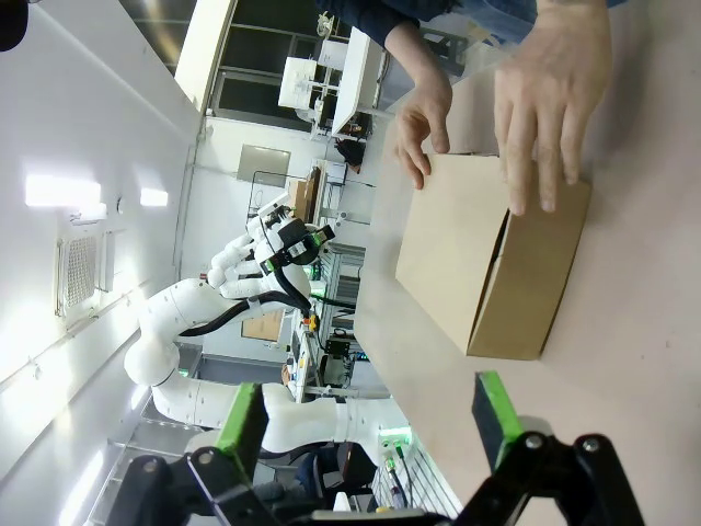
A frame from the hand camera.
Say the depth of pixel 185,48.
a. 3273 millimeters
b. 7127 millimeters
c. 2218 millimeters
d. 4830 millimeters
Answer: d. 4830 millimeters
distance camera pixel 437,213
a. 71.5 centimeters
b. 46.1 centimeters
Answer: b. 46.1 centimeters
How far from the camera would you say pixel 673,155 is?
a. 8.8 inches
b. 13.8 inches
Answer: a. 8.8 inches
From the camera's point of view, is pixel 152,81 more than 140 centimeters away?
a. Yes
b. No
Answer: a. Yes
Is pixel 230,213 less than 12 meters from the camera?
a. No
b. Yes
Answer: b. Yes
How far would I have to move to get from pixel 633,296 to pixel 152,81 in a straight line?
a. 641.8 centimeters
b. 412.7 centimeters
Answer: b. 412.7 centimeters
